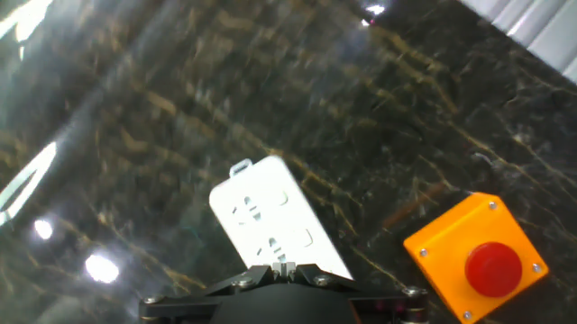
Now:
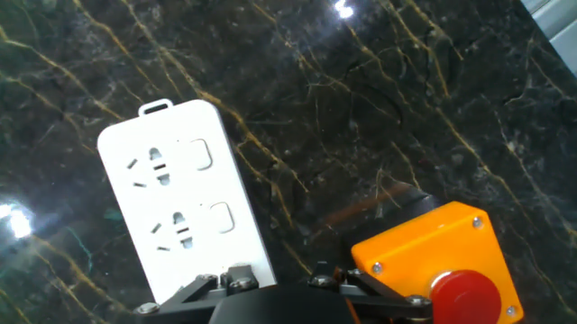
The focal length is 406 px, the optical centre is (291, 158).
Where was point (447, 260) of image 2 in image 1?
[474, 237]
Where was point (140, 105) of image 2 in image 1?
[230, 167]
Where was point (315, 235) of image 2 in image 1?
[375, 237]
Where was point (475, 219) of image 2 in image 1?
[491, 203]
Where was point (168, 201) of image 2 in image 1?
[263, 231]
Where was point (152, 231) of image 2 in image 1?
[257, 254]
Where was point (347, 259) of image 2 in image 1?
[402, 251]
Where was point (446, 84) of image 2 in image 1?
[452, 101]
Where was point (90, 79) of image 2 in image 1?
[193, 157]
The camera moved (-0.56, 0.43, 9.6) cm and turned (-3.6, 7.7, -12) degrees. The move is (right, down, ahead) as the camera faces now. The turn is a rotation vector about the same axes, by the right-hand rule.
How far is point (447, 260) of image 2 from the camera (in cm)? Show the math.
Match in image 1: (474, 237)
Lens distortion: small
Corrected for the turn = (474, 237) rotated by (3.6, -7.7, 12) degrees = (394, 237)
Shift in x = 394 - 447 = -53 px
Pixels from centre = 394 - 291 = 103 px
Depth = (focal length * move right - pixels from centre * move ahead) / shift = (406 * (-0.56) - 103 * 9.6) / (-53) = (-227.36 - 988.8) / (-53) = -1216.16 / (-53) = 22.9 cm
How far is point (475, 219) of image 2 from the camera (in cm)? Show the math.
Match in image 1: (491, 203)
Lens distortion: small
Corrected for the turn = (491, 203) rotated by (3.6, -7.7, 12) degrees = (416, 208)
Shift in x = 416 - 475 = -59 px
Pixels from centre = 416 - 291 = 125 px
Depth = (focal length * move right - pixels from centre * move ahead) / shift = (406 * (-0.56) - 125 * 9.6) / (-59) = (-227.36 - 1200) / (-59) = -1427.36 / (-59) = 24.2 cm
